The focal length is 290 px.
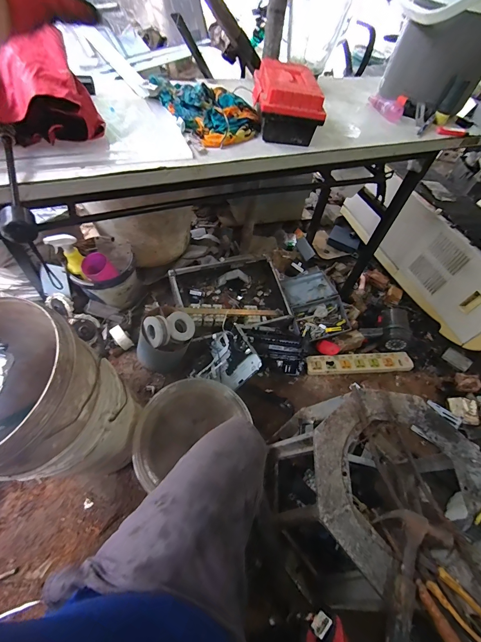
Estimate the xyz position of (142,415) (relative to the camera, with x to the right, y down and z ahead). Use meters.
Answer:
(-0.253, 0.244, 0.762)

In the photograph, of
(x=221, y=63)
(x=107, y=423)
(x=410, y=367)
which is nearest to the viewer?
(x=107, y=423)

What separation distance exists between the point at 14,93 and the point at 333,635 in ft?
3.140

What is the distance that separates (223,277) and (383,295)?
72.9 cm

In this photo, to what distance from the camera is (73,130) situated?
0.496m

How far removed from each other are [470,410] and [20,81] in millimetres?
1432

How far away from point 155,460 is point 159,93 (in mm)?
932

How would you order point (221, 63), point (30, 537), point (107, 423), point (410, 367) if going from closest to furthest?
1. point (107, 423)
2. point (30, 537)
3. point (410, 367)
4. point (221, 63)

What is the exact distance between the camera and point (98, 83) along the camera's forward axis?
66.5cm

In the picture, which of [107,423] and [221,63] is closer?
[107,423]

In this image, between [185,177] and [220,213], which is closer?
[185,177]

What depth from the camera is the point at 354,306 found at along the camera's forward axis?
1232mm

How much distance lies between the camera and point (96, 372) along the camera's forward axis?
60.5 cm

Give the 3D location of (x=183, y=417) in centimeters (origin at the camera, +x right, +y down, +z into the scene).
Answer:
(-17.9, 30.0, 91.8)

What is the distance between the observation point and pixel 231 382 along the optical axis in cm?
94.8

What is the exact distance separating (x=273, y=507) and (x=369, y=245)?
0.896 meters

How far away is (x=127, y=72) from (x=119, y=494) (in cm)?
109.9

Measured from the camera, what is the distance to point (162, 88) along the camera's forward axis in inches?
24.82

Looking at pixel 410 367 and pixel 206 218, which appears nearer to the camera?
pixel 410 367

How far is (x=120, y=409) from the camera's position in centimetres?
67.3

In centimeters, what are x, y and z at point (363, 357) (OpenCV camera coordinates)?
(47.6, 14.0, 113.3)

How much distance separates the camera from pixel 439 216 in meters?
1.115

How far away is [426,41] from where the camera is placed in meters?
0.689
